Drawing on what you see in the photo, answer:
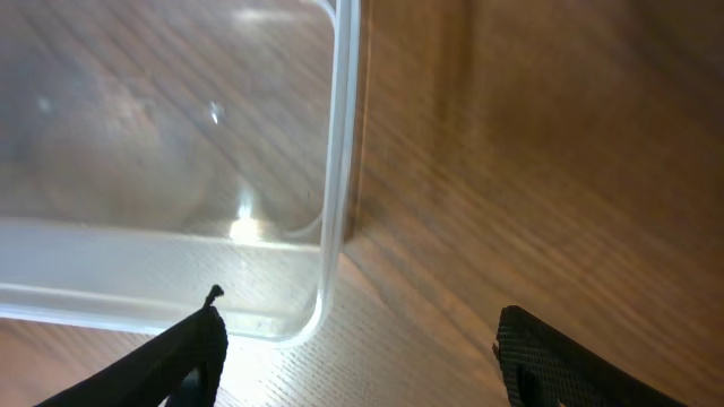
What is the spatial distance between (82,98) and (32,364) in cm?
19.9

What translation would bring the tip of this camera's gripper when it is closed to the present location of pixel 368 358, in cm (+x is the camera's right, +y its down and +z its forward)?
(0.6, 6.6, 13.9)

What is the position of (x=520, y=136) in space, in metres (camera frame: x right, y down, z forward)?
(0.092, -0.037, 0.208)

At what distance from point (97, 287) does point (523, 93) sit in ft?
0.998

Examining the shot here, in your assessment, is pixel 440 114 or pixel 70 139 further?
pixel 70 139

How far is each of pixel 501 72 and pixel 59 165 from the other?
292mm

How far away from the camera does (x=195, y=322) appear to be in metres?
0.083

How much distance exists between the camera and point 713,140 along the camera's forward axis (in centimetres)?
19.6

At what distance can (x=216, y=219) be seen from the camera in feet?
0.778

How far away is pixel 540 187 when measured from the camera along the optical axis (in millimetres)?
210

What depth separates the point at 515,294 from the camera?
8.57 inches

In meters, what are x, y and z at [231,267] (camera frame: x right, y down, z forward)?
(-0.083, 0.043, 0.239)

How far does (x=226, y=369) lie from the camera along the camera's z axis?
248mm

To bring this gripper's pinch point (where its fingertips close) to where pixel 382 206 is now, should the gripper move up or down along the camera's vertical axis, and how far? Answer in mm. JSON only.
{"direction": "up", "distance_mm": 32}

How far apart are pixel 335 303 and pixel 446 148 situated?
0.385 feet

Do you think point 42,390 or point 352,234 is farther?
point 42,390

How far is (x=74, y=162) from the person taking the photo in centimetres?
24.6

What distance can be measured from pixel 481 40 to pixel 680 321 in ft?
0.645

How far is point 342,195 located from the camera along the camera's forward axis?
219 millimetres

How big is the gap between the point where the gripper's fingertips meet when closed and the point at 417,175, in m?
0.138

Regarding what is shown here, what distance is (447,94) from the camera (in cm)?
21.1

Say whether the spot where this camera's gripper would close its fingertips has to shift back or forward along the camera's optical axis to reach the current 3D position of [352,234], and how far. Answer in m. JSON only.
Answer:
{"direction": "forward", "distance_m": 0.132}

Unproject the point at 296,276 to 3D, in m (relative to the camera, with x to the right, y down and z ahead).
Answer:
(-0.039, 0.047, 0.234)

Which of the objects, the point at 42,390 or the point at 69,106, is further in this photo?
the point at 42,390

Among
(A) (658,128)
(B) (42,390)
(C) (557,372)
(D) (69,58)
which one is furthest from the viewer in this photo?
(B) (42,390)

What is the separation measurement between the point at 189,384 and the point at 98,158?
0.728ft

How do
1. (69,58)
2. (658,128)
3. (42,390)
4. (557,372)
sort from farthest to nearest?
(42,390)
(69,58)
(658,128)
(557,372)
